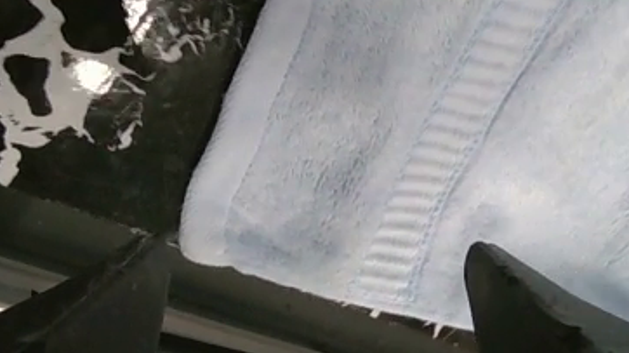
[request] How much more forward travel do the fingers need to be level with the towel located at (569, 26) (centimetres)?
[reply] 7.7
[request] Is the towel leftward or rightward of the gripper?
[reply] right
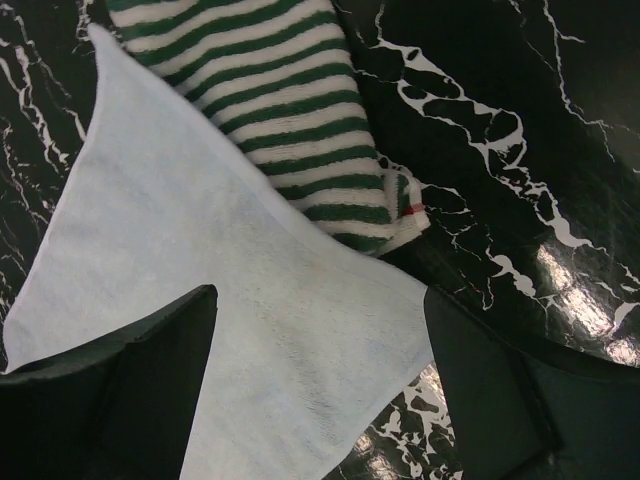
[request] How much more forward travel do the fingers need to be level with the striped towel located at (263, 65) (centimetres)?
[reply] 14.9
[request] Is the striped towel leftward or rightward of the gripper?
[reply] left
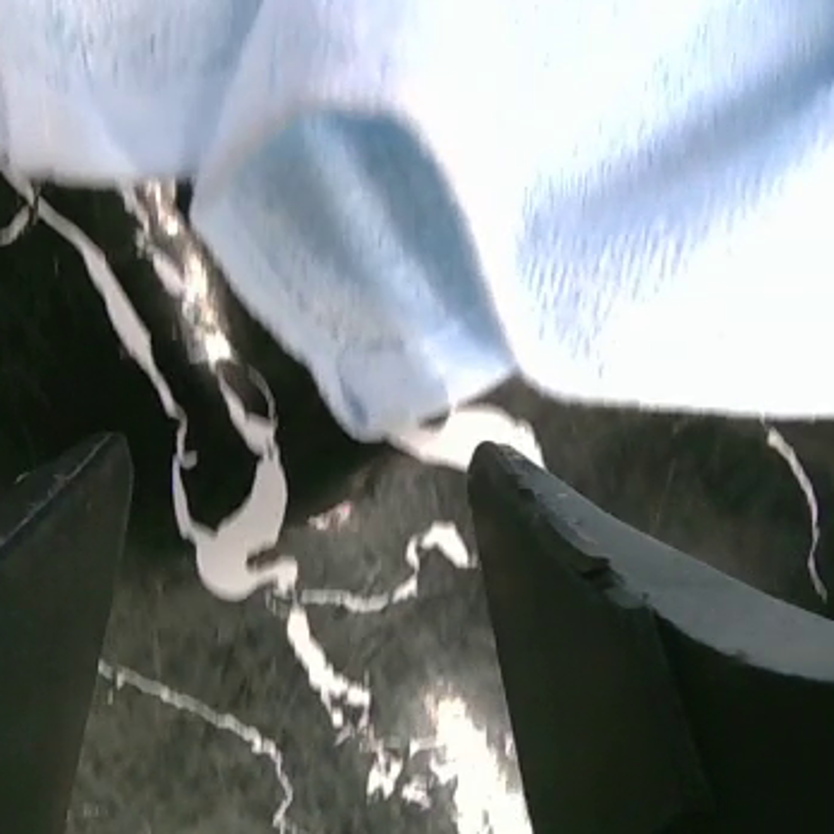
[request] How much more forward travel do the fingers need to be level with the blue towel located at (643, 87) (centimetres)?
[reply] 4.5
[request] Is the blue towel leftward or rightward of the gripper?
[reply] right
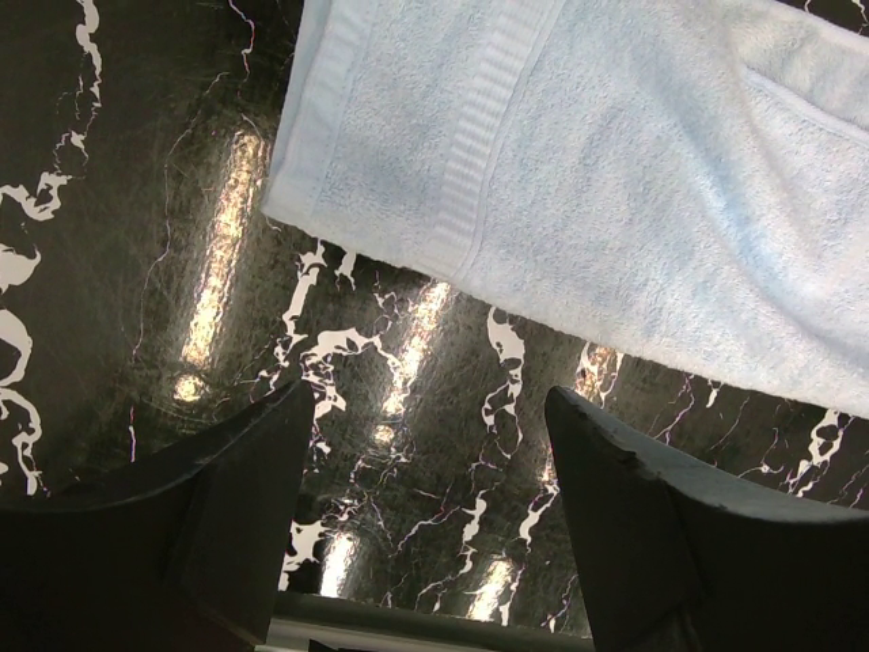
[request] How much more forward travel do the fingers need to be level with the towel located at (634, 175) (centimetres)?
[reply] 12.2
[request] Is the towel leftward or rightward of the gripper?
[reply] right
